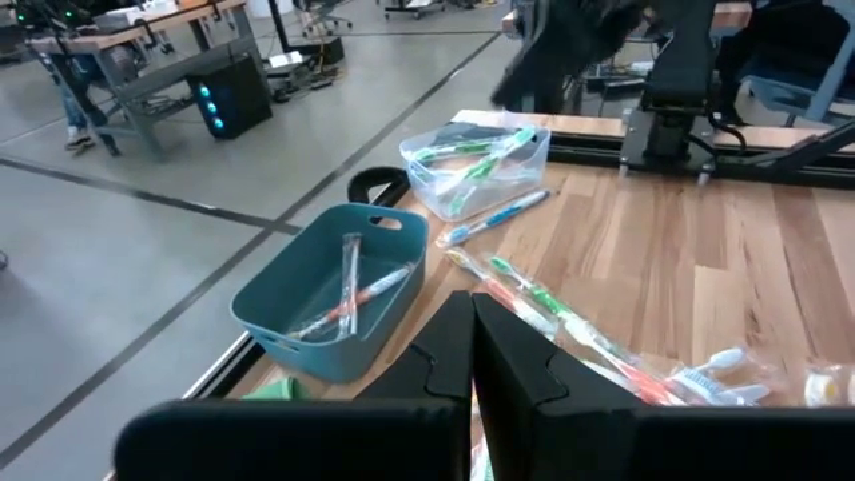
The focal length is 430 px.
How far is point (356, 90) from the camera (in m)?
3.839
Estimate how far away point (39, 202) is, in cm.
283.8
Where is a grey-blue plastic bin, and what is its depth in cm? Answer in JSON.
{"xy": [291, 293], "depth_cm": 48.8}
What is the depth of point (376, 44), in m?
4.924
